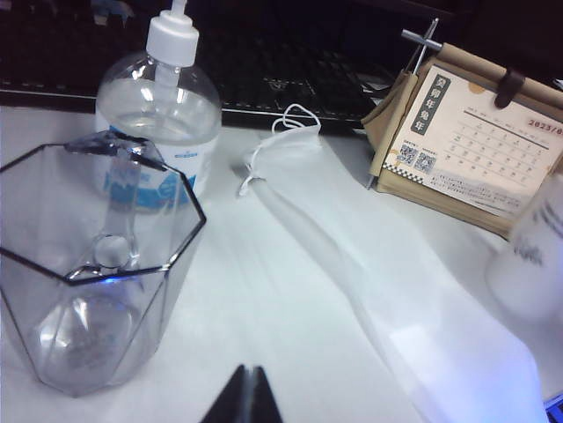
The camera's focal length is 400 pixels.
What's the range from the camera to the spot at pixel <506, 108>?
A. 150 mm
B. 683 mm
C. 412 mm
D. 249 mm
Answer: C
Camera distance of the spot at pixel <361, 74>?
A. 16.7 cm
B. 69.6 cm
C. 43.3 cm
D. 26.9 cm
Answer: B
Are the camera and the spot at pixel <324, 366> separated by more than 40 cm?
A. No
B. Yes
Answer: A
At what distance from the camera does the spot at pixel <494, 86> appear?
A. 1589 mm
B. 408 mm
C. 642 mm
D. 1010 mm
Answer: B
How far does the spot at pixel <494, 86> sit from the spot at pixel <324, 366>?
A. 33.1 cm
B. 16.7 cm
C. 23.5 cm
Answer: A
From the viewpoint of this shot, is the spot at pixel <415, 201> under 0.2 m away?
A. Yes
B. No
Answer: B
